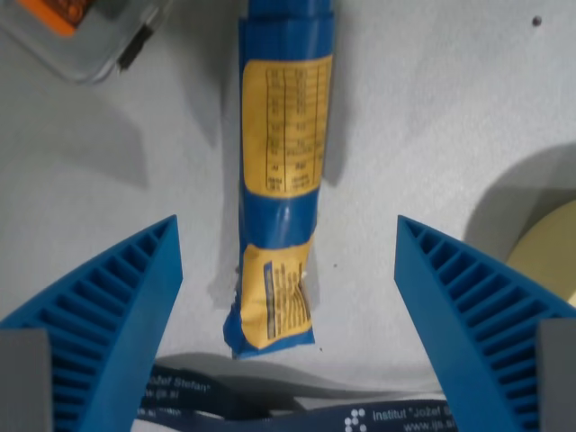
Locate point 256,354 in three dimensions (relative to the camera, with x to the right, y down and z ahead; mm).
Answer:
(-15, 58, 237)

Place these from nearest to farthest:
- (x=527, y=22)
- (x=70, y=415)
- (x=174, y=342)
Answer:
(x=70, y=415) < (x=527, y=22) < (x=174, y=342)

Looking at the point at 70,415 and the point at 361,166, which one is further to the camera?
the point at 361,166

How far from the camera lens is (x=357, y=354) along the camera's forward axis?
0.892 feet

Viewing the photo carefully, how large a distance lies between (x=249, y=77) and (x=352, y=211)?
0.267ft

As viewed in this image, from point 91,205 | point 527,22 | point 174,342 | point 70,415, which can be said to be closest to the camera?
point 70,415

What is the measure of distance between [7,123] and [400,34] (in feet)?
0.530

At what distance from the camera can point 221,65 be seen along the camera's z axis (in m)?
0.217

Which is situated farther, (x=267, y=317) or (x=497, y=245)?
(x=497, y=245)

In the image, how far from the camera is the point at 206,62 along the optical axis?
0.216 m

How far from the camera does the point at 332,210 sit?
0.794 ft

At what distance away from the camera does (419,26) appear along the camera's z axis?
21.4 centimetres

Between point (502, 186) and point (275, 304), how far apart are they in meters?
0.112

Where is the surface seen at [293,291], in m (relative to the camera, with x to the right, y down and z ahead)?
(0.001, 0.029, 0.224)

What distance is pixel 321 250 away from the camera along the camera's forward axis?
0.819 feet

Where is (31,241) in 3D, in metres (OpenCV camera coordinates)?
(-0.115, 0.009, 0.243)

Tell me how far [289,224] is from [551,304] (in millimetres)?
115

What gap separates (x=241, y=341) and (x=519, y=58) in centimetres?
16.3

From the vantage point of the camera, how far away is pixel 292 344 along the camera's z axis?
24.2 cm

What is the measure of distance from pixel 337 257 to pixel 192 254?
0.218ft

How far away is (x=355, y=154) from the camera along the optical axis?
23.2cm

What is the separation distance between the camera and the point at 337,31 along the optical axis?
0.214 m
